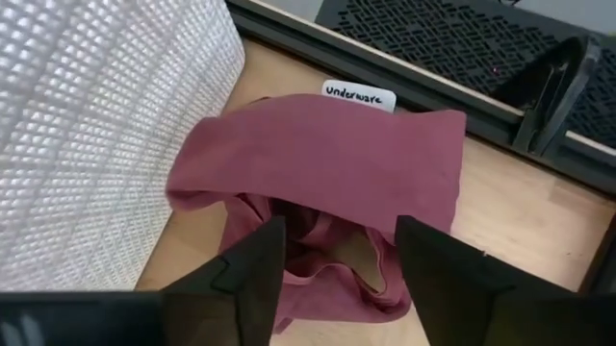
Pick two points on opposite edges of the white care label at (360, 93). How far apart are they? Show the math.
Actual size ≈ 5.2 cm
Opposite edges: (324, 84), (394, 102)
Apparent size = √((394 − 324)² + (102 − 84)²) = 72 px
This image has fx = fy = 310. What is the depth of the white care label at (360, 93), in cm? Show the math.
Distance = focal length × actual size / apparent size = 310 × 5.2 / 72 = 22.4 cm
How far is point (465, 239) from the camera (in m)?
0.209
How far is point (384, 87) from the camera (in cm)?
22.2
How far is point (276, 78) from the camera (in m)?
0.233
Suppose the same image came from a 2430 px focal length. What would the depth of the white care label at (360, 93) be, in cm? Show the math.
Distance = focal length × actual size / apparent size = 2430 × 5.2 / 72 = 175.5 cm
